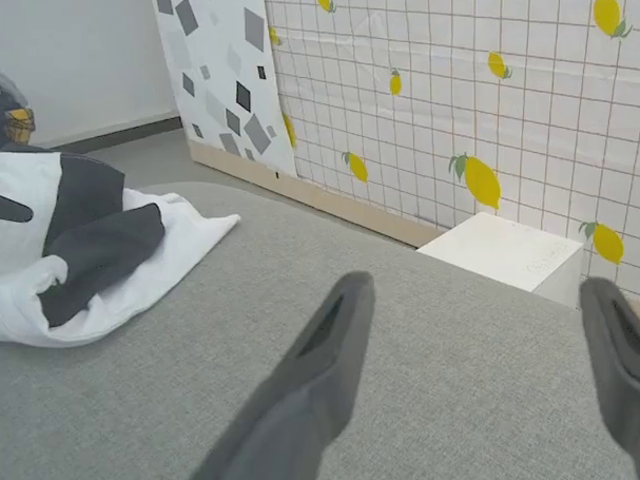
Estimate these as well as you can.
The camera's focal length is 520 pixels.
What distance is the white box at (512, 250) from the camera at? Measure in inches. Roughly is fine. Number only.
32
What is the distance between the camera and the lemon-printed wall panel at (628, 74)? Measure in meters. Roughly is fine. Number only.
0.64
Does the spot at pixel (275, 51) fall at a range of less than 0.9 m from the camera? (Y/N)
N
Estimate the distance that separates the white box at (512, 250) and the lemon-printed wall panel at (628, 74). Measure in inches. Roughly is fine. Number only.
13
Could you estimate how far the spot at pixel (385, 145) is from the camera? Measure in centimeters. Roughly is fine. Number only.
109
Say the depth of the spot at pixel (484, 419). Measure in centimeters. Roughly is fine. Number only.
25
